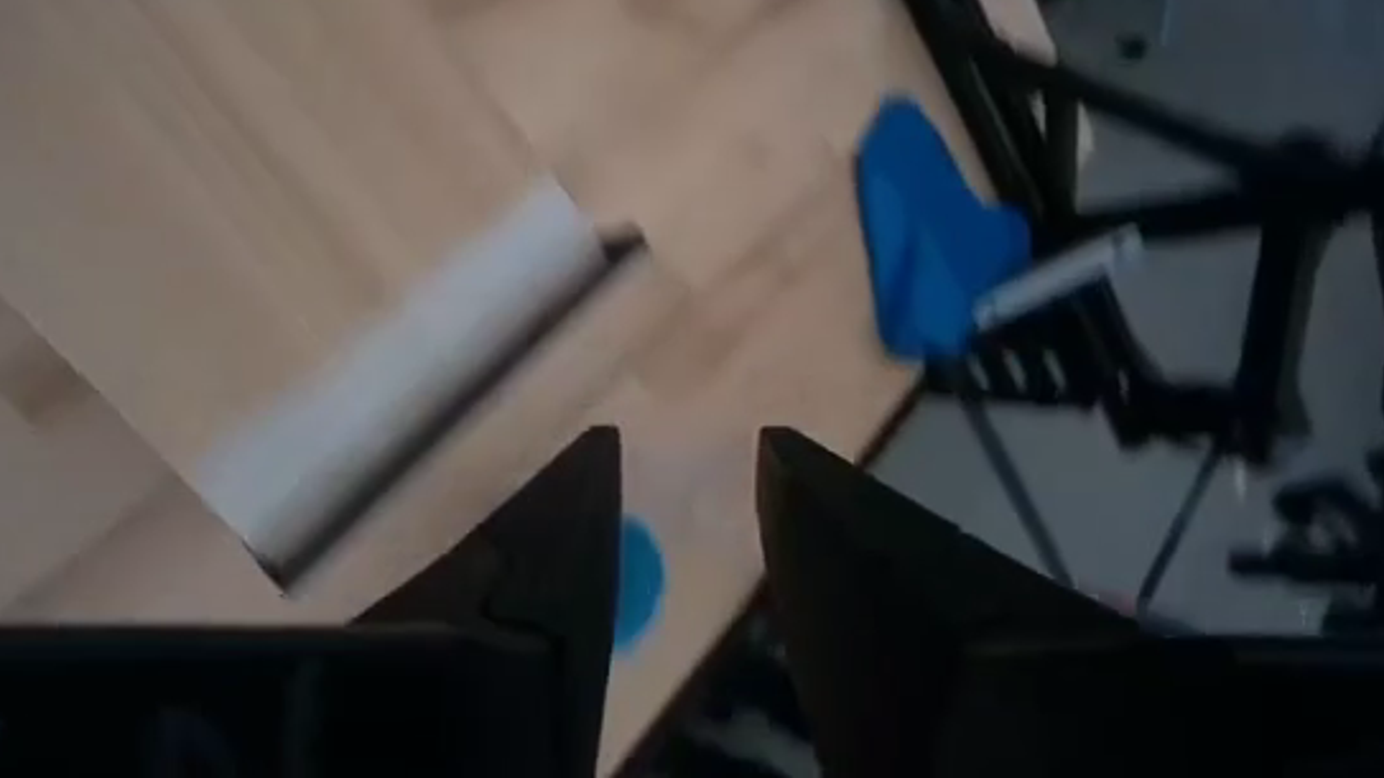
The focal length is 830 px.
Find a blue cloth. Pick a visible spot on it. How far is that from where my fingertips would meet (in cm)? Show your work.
Where the fingertips would meet: pixel (692, 472), depth ≈ 11.0 cm
Blue cloth: pixel (946, 243), depth ≈ 73.6 cm
Ahead = object depth - fingertip depth = 73.6 - 11.0 = 62.6 cm
Right of the fingertips ≈ 28.6 cm
Down from the fingertips ≈ -9.4 cm
Straight-line distance = sqrt(ahead^2 + right^2 + down^2) = sqrt(62.6^2 + 28.6^2 + (-9.4)^2) = 69.5 cm
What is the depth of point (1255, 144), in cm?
64.5
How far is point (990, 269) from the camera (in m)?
0.77
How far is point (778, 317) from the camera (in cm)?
64.0
